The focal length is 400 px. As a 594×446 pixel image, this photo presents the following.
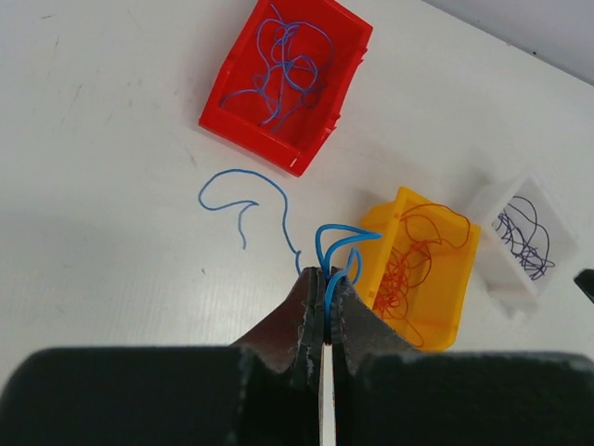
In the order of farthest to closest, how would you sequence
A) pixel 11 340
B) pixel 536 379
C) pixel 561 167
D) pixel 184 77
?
pixel 561 167 → pixel 184 77 → pixel 11 340 → pixel 536 379

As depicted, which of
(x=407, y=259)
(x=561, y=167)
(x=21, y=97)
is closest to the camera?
(x=21, y=97)

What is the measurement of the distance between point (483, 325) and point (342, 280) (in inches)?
19.64

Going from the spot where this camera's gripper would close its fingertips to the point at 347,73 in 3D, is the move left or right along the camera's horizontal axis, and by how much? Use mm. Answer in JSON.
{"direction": "right", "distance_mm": 43}

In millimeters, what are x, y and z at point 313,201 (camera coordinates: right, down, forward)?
(19, -26, 479)

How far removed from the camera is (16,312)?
1.232 feet

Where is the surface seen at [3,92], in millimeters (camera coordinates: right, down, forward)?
(-273, -122, 395)

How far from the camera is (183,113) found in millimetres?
444

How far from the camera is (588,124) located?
669mm

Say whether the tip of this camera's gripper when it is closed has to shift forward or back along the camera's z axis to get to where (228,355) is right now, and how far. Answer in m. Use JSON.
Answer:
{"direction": "back", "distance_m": 0.116}

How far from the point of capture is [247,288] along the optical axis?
44.1cm

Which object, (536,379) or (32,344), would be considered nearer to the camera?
(536,379)

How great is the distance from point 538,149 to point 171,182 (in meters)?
0.56

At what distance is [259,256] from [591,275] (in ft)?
1.03

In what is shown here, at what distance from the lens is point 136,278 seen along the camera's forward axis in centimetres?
40.9

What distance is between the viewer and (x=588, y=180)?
65.0 centimetres

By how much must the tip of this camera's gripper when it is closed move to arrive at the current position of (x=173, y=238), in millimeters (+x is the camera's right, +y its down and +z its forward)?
(-139, -4, 276)

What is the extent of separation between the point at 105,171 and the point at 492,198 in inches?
17.78

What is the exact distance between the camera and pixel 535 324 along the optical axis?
57.0 centimetres

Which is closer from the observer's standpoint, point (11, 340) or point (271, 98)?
point (11, 340)

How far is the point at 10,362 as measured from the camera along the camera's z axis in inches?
14.56

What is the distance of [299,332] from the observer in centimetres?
8.5

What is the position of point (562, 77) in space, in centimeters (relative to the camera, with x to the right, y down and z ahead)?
(47.0, -25.8, 66.3)

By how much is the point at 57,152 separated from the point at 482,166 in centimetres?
53.4

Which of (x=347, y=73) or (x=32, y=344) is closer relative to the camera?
(x=32, y=344)

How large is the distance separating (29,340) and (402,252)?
40.1cm

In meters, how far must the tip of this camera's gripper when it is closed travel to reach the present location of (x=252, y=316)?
0.31
